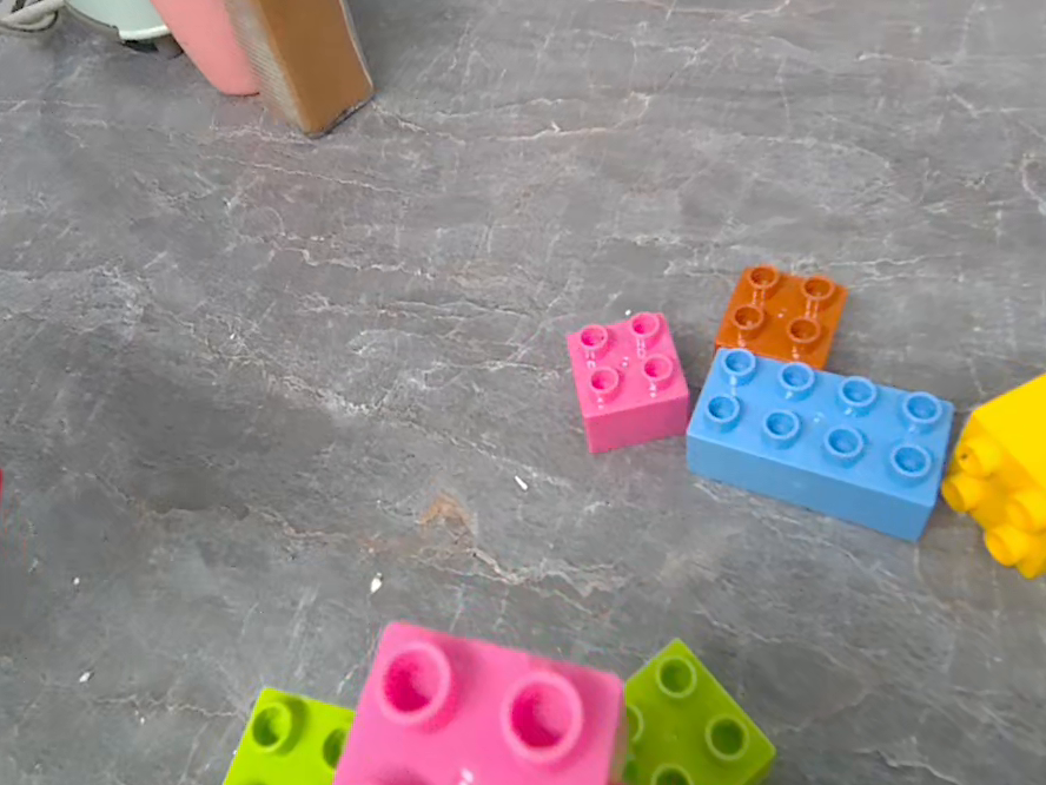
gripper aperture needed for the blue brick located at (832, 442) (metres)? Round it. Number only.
0.04
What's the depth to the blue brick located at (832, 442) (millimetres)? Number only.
211
